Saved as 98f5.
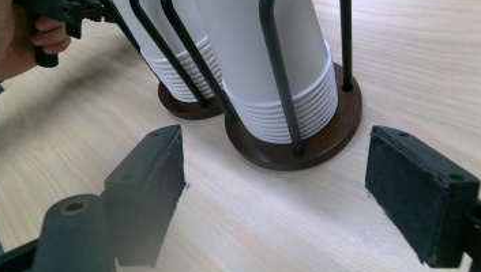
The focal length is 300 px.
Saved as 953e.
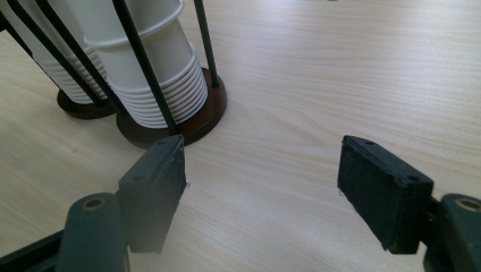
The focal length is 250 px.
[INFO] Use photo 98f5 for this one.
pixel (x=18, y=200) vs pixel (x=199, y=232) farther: Pixel (x=18, y=200).
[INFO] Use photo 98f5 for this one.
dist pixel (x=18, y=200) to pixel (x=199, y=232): 20.8 centimetres.
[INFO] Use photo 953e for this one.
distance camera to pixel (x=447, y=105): 20.1 centimetres.
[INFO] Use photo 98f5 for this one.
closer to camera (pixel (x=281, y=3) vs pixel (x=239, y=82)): Pixel (x=281, y=3).
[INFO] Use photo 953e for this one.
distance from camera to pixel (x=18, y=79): 33.4 centimetres.
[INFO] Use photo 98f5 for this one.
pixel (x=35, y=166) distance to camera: 31.9 centimetres.
